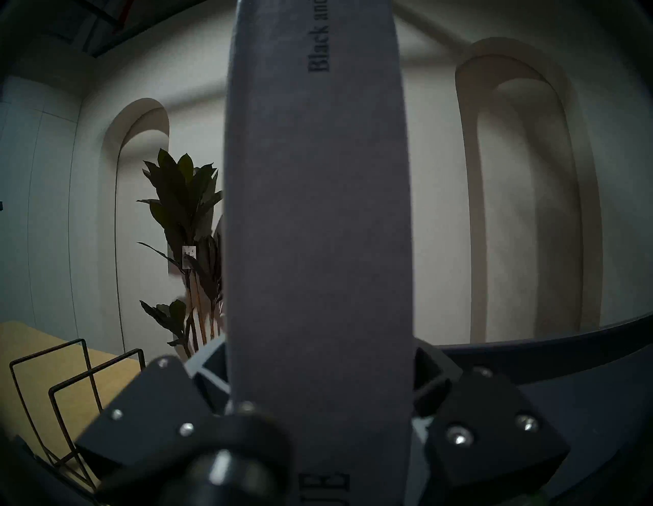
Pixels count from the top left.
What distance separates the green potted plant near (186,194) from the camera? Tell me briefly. The green potted plant near (186,194) lies at roughly 48.7 inches from the camera.
